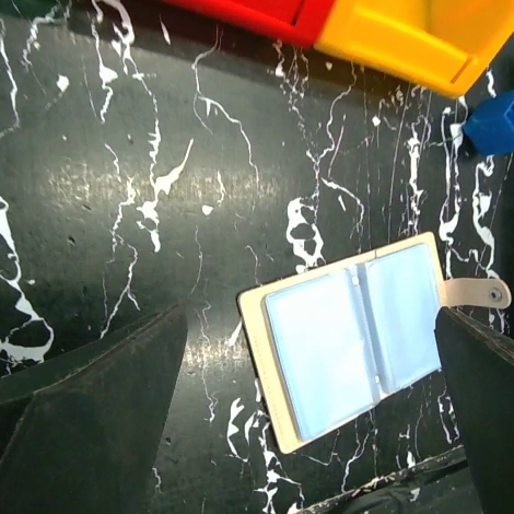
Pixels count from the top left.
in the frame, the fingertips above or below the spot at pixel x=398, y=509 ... Above.
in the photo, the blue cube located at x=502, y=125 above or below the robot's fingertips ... Above.
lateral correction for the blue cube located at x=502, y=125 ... Right.
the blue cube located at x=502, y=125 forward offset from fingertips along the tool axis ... 19.5 centimeters.
